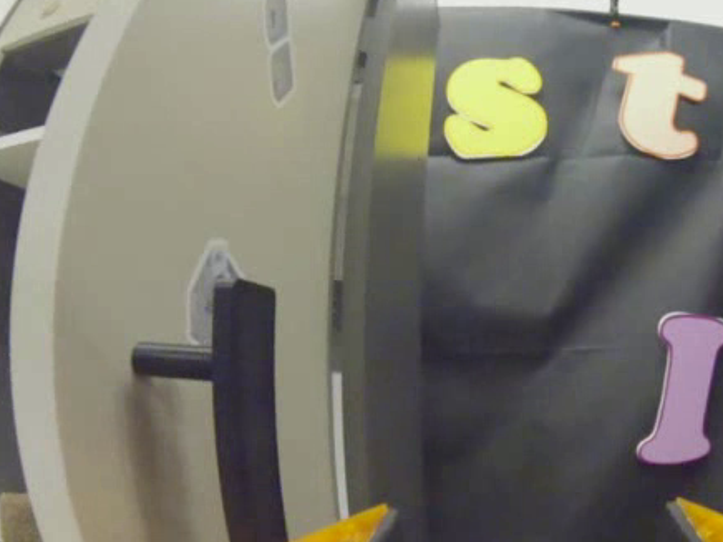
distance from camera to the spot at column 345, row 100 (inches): 14.0
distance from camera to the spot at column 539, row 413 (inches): 30.4
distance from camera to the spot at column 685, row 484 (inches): 26.7
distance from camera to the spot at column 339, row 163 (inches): 13.7
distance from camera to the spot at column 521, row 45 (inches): 37.0
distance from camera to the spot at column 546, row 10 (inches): 37.6
